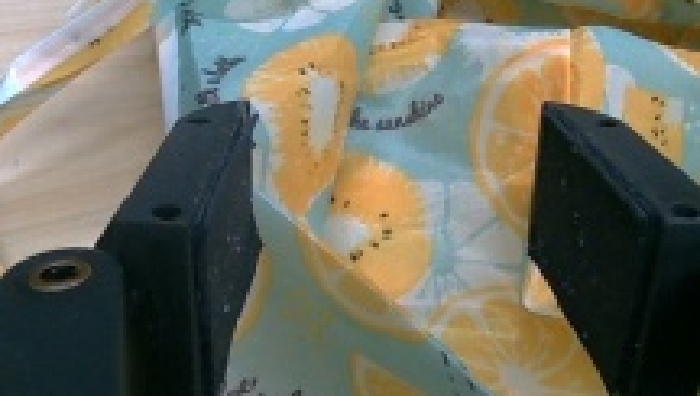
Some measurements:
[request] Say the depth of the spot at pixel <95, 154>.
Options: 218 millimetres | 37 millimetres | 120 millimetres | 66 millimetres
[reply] 218 millimetres
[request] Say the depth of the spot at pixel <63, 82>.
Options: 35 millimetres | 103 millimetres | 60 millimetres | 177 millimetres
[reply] 177 millimetres
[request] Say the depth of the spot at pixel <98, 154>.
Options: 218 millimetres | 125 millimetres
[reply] 218 millimetres
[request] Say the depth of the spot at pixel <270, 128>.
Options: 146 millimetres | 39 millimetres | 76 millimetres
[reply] 146 millimetres
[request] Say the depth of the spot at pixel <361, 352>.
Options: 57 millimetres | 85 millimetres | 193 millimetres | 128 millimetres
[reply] 128 millimetres
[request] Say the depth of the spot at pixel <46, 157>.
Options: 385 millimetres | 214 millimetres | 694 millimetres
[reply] 214 millimetres
